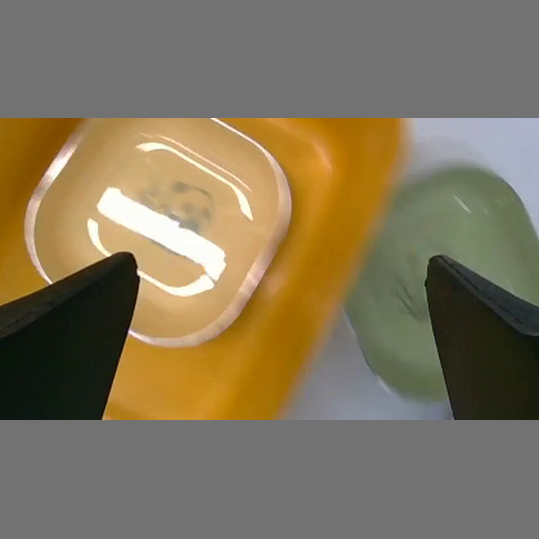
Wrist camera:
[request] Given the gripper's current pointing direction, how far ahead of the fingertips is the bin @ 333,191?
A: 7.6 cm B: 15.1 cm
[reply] B
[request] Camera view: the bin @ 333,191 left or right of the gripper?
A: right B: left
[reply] A
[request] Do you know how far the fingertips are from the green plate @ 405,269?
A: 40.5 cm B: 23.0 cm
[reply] B
